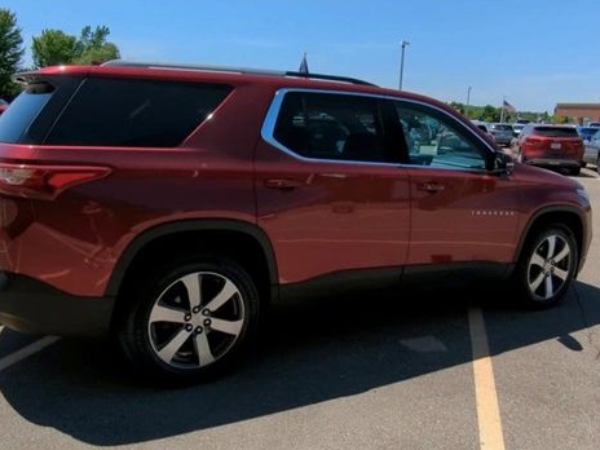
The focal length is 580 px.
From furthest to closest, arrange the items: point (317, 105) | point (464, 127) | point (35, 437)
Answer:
1. point (464, 127)
2. point (317, 105)
3. point (35, 437)

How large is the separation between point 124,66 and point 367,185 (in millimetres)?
1652

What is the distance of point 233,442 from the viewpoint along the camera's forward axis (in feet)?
9.26

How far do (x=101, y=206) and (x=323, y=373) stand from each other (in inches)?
66.6

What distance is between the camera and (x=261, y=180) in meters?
3.35

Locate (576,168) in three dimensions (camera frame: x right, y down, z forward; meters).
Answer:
(8.59, -1.75, 18.46)

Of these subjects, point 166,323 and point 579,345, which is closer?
point 166,323

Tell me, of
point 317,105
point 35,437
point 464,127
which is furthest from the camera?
point 464,127

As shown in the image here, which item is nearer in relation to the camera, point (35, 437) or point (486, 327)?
point (35, 437)

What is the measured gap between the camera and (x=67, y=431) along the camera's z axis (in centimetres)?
285

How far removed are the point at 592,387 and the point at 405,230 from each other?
149cm

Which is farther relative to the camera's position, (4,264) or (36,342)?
(36,342)

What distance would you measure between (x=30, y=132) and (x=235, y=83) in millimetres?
1176

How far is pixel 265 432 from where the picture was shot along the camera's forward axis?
2928 mm

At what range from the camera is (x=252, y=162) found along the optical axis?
3.33 metres

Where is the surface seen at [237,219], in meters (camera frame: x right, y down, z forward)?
(-0.35, -0.03, 3.26)

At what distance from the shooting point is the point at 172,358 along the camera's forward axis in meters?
3.31

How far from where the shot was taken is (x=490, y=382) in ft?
11.9

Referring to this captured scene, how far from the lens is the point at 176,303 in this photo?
10.7 ft

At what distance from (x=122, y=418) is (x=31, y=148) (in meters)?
1.46

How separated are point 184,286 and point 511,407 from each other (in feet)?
6.44

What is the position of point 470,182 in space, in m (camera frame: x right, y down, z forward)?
(1.25, -0.31, 4.31)

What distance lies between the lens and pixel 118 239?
2980 millimetres
